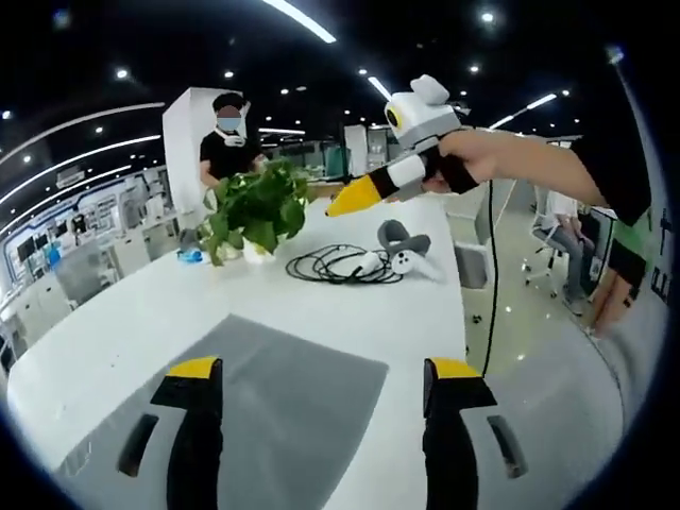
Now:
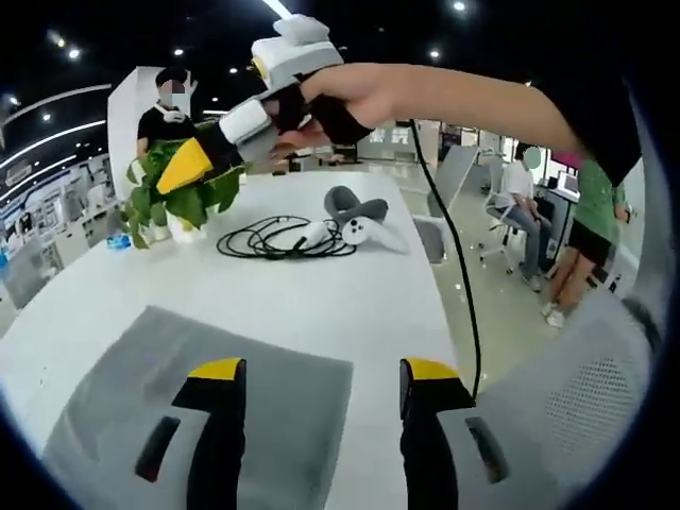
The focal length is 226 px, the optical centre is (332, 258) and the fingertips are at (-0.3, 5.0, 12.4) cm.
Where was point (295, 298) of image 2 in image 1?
[352, 315]
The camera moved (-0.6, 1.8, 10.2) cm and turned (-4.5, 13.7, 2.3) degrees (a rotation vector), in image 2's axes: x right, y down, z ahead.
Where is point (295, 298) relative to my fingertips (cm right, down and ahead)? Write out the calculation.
In image 1: (352, 315)
Lens distortion: small
With the camera's turn undone = (352, 315) rotated by (4.5, -13.7, -2.3) degrees = (300, 297)
Shift in x = 300 − 295 = 5 px, too small to triangulate
Depth by eye ≈ 32.1 cm
Right of the camera = (x − centre x) × depth / focal length = (295 − 332) × 32.1 / 226 = -5.3 cm
Down from the camera = (y − centre y) × depth / focal length = (298 − 258) × 32.1 / 226 = 5.7 cm
From the fingertips = (right, down, depth) − fingertips = (-5.3, 5.7, 32.1) − (-0.3, 5.0, 12.4) = (-5.0, 0.7, 19.7) cm
Between the fingers? no
